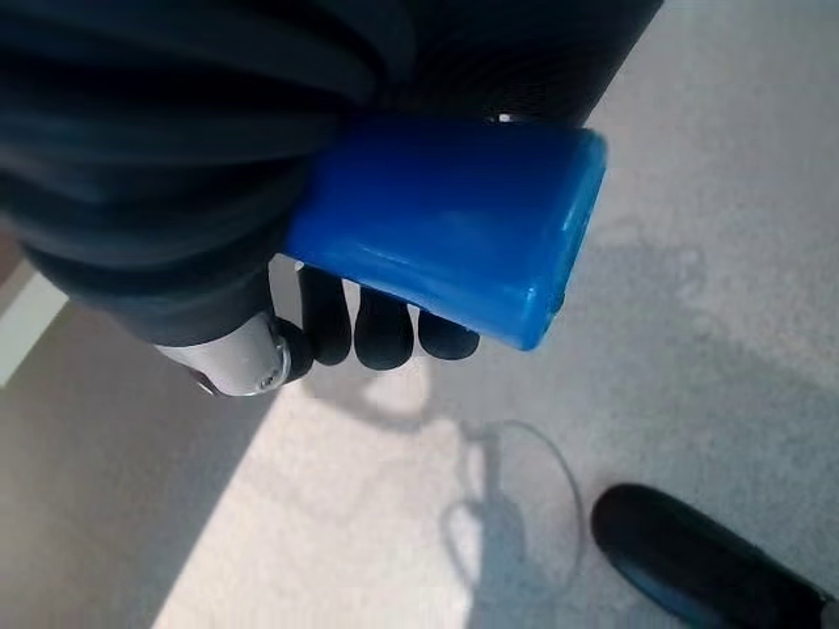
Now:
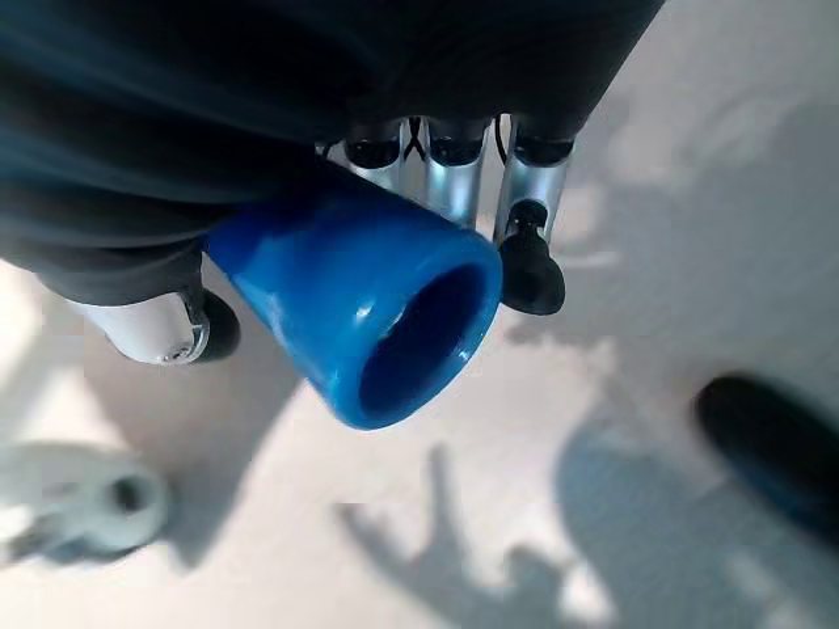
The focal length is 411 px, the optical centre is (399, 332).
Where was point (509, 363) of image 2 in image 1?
[431, 498]
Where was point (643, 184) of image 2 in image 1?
hidden
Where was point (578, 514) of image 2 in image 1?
out of view
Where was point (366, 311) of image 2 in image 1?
moved
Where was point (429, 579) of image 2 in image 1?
out of view
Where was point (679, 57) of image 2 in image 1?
hidden
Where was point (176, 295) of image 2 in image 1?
on the gripper
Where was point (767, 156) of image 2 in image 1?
[600, 263]
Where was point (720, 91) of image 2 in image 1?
hidden
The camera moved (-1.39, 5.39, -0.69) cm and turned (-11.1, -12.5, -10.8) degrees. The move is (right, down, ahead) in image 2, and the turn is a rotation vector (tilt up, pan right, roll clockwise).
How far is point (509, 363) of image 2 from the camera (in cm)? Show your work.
Match in image 1: (431, 498)
Lens distortion: small
With the camera's turn undone = (431, 498) rotated by (11.1, 12.5, 10.8) degrees = (495, 426)
Parallax in y = 426 - 363 = 63 px
Pixels from centre = 426 - 332 = 94 px
Depth = (focal length * move down - pixels from centre * move ahead) / parallax = (411 * 5.39 - 94 * (-0.69)) / 63 = (2215.29 - (-64.86)) / 63 = 2280.15 / 63 = 36.2 cm
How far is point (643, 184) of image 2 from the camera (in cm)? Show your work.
Match in image 1: hidden, so can't triangulate
Depth by eye: about 37.0 cm
